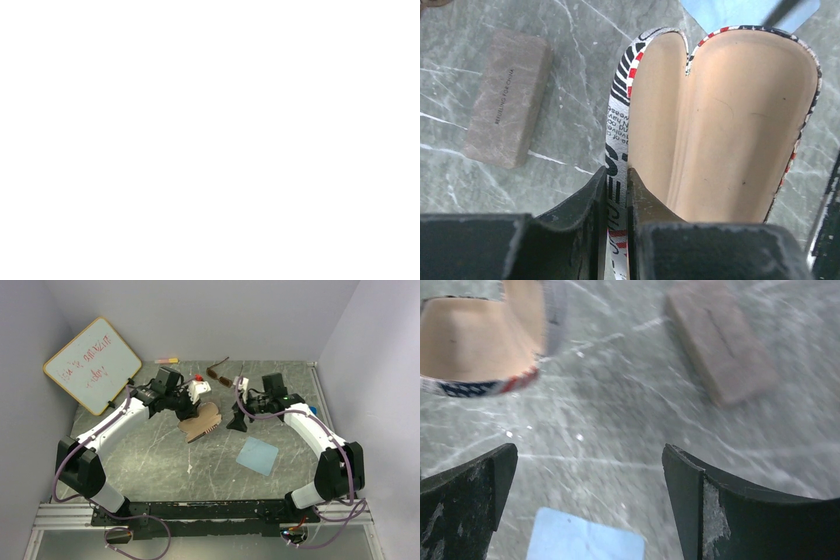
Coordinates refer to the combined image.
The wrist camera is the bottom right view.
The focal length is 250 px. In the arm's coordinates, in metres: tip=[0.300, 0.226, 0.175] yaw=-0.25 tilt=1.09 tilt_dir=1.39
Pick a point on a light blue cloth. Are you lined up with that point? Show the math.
Light blue cloth: at (583, 539)
Going straight down, the gripper lands at: (612, 462)
Gap right in the picture: about -0.035 m
Gap up in the picture: about -0.090 m
Picture right, in the arm's axes = (cos(yaw), sin(yaw)) = (cos(-0.25), sin(-0.25)) = (0.969, -0.247)
Picture up, in the arm's axes = (-sin(yaw), cos(yaw)) = (0.247, 0.969)
Move = gap right * picture right + gap up * picture up = -0.035 * (0.969, -0.247) + (-0.090) * (0.247, 0.969) = (-0.056, -0.079) m
Goal = tip + move = (0.300, 0.226) + (-0.056, -0.079) = (0.244, 0.147) m
Distance to move = sqrt((-0.056)^2 + (-0.079)^2) = 0.097 m
Lined up (within 0.02 m)? 0.097 >= 0.02, so no
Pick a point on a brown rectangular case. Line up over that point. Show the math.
Brown rectangular case: at (720, 350)
Going straight down, the gripper lands at: (612, 462)
Gap right in the picture: about 0.128 m
Gap up in the picture: about 0.122 m
Picture right, in the arm's axes = (cos(yaw), sin(yaw)) = (cos(-0.25), sin(-0.25)) = (0.969, -0.247)
Picture up, in the arm's axes = (-sin(yaw), cos(yaw)) = (0.247, 0.969)
Move = gap right * picture right + gap up * picture up = 0.128 * (0.969, -0.247) + 0.122 * (0.247, 0.969) = (0.154, 0.087) m
Goal = tip + move = (0.300, 0.226) + (0.154, 0.087) = (0.454, 0.313) m
Distance to move = sqrt(0.154^2 + 0.087^2) = 0.177 m
Lined up before the move (within 0.02 m)? 0.177 >= 0.02, so no
